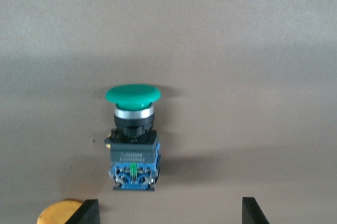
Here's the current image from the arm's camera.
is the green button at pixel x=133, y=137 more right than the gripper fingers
No.
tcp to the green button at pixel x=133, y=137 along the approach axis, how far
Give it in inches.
Roughly 0.6 inches ahead of the tips.
